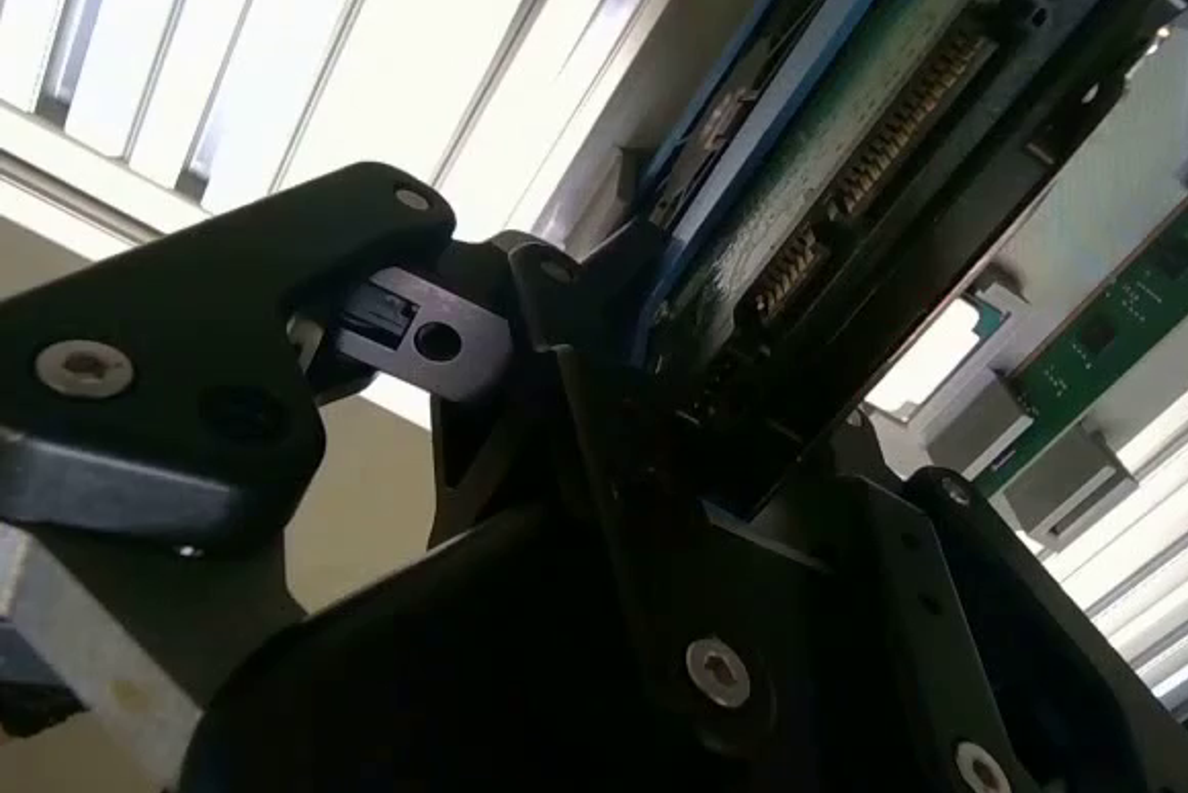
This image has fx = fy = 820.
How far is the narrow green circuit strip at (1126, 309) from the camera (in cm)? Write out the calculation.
Physical span ≈ 2.2 cm
Edge pixels: (1104, 285), (1156, 342)
Apparent span = √((1156 - 1104)² + (342 - 285)²) = 77 px
Depth = focal length × physical span / apparent span = 820 × 2.2 / 77 = 23.4 cm
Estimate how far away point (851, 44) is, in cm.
11.9
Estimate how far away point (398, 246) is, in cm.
10.4
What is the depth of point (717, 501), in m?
0.106
